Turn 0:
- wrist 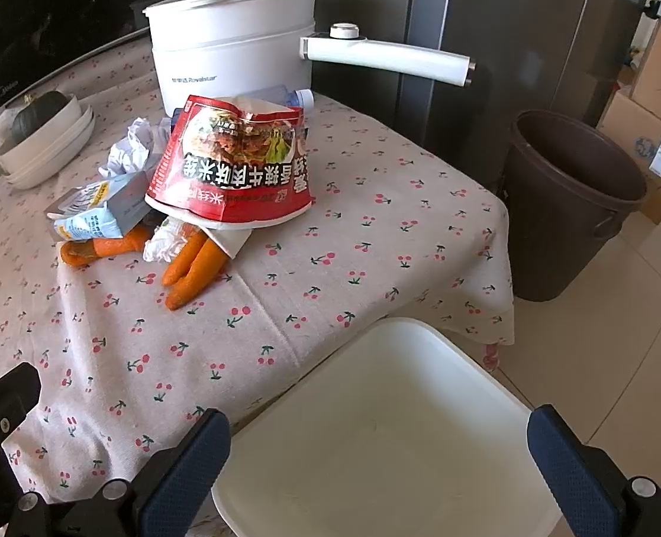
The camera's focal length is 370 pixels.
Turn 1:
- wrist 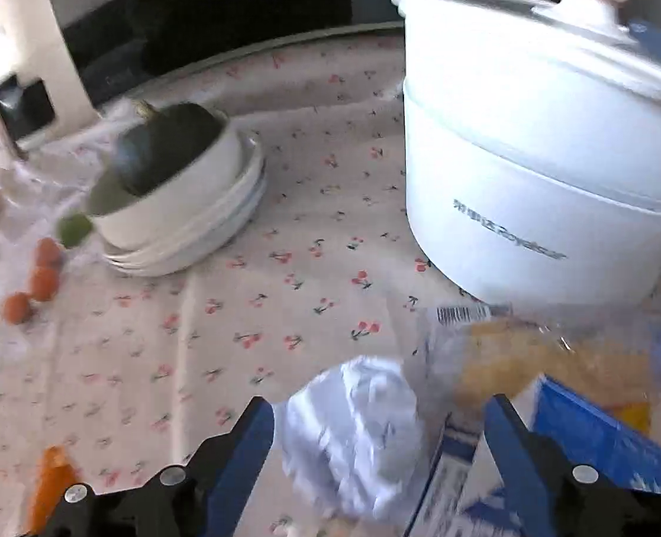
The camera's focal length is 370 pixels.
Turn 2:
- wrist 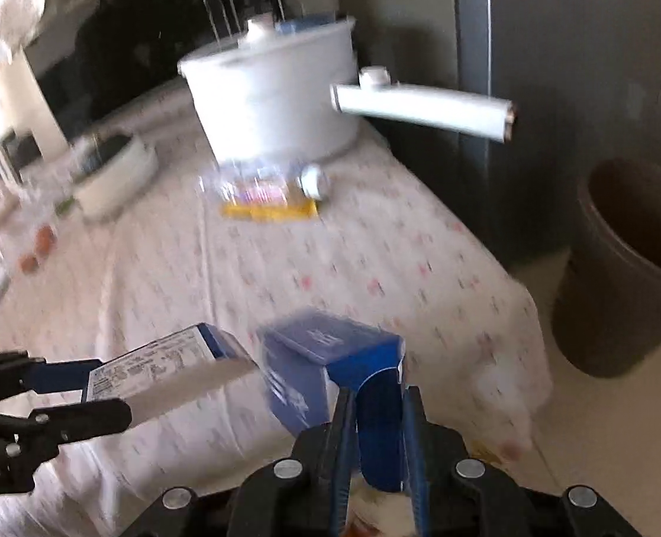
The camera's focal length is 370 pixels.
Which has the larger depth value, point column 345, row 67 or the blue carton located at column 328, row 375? point column 345, row 67
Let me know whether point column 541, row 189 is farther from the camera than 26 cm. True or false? true
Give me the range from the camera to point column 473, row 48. 35.7 cm
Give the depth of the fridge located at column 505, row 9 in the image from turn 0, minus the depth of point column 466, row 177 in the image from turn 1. 23.8 cm
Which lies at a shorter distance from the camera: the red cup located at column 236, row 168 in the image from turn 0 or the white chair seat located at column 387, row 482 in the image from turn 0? the red cup
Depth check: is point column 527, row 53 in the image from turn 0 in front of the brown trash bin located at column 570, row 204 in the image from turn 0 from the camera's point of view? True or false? false
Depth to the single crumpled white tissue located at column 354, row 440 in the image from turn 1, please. 13.7 cm
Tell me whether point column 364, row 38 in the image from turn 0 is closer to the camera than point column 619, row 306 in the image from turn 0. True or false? true
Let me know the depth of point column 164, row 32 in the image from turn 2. 47.5 cm
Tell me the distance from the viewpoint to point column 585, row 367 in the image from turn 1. 14.7 cm
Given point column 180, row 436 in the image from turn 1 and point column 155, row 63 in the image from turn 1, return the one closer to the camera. point column 180, row 436 in the image from turn 1
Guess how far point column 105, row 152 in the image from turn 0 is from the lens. 42.2 cm
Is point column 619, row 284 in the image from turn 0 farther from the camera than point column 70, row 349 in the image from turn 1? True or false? true
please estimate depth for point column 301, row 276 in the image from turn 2 33.2 cm
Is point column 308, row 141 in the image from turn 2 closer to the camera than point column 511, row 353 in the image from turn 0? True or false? true
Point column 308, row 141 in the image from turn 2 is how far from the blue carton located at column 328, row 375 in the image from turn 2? 36.3 cm
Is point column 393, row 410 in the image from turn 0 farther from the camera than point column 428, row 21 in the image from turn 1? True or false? true
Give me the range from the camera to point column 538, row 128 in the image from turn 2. 41.5 cm
